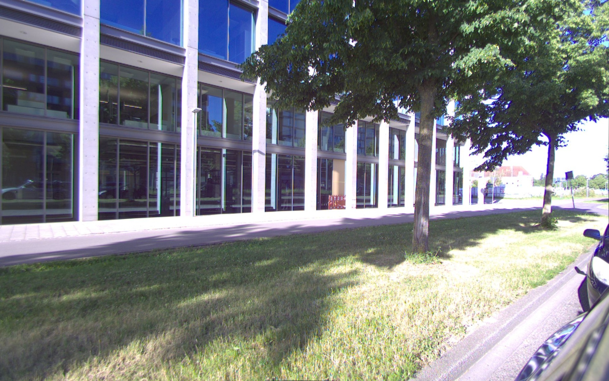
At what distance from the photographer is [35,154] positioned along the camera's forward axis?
1212 cm

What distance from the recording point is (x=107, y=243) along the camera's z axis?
7782 millimetres

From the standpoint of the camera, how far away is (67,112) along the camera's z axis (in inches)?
502

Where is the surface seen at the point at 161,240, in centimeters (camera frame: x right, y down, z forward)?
(-370, 138, 841)

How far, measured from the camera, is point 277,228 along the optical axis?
10.9m

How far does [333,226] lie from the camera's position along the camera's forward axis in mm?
12001

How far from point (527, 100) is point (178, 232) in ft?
42.2

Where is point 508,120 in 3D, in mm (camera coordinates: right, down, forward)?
(8314, -2559, 12549)

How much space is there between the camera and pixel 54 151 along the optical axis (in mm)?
12524

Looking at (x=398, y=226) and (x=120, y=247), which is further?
(x=398, y=226)

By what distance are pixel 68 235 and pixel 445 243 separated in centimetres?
1026

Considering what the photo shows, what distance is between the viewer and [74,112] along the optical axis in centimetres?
1415

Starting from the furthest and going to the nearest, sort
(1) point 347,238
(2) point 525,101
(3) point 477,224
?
(3) point 477,224 > (2) point 525,101 > (1) point 347,238

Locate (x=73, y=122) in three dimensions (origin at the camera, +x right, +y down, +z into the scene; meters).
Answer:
(-9.17, -2.52, 12.73)

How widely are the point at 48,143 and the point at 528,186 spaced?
6130 cm

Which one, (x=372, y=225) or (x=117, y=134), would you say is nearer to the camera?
(x=372, y=225)

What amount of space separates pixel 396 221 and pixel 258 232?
730 centimetres

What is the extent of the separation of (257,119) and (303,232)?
8.17 m

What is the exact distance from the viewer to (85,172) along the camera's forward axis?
11473 millimetres

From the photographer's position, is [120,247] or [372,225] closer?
[120,247]

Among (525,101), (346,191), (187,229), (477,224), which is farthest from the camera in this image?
(346,191)

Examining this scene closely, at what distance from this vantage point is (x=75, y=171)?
12956 mm

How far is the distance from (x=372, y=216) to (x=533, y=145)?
8471 millimetres
